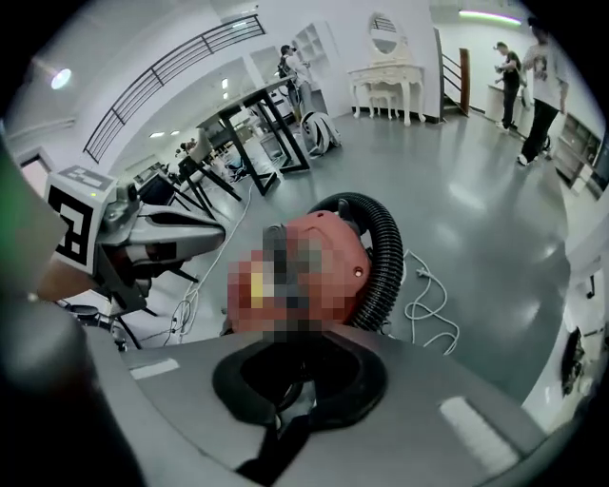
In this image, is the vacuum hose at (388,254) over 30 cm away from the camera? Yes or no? no
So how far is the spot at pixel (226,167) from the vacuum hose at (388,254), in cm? 250.0 cm
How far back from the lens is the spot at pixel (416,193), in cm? 71.9 cm
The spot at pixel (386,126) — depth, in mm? 1389 mm
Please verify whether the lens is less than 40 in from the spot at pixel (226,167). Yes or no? no
